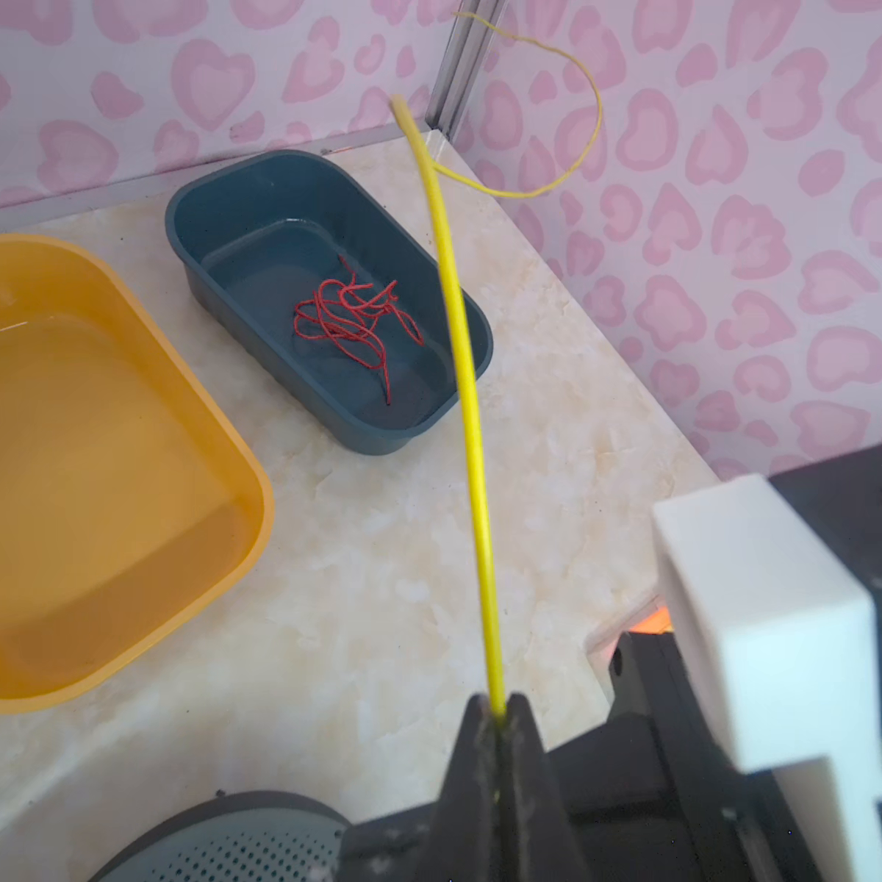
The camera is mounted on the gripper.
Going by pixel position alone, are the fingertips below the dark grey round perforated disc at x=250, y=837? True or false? False.
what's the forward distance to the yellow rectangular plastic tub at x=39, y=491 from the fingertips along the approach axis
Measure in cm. 20.3 centimeters.
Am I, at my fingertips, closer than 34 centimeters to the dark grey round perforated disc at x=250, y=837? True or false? True.
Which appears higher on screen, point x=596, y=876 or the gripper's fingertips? The gripper's fingertips.
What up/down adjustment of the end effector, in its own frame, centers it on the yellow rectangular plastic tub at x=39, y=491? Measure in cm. Down 7.6 centimeters.
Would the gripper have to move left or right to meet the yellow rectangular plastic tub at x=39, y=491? Left.
